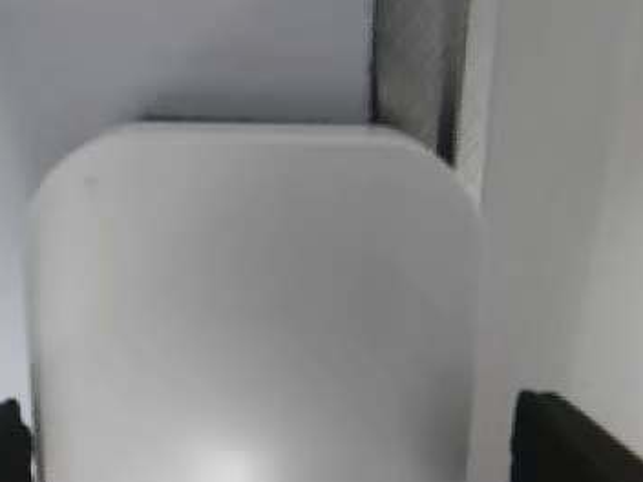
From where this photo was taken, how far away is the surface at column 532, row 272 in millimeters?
About 165 mm.
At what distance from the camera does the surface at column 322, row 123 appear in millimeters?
About 149 mm.
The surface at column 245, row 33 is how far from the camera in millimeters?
About 144 mm.
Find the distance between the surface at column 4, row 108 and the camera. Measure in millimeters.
About 147 mm.
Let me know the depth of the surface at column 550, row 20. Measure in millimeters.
About 149 mm.
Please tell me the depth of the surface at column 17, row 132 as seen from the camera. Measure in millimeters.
About 149 mm.
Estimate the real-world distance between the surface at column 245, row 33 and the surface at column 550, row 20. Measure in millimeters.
About 49 mm.
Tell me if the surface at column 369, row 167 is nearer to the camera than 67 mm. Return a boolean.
False
